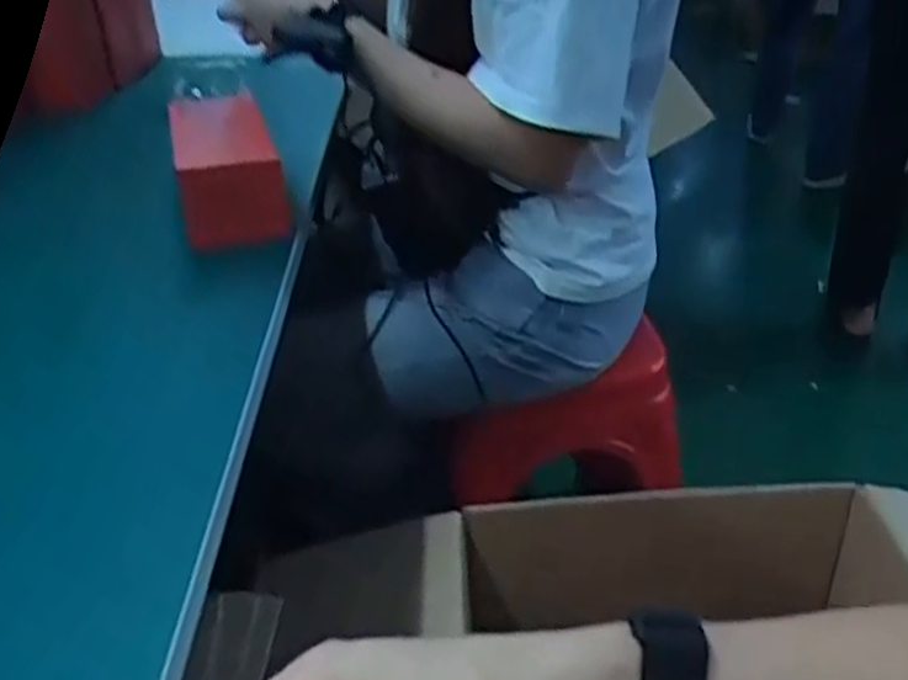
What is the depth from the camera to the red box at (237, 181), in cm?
75.0
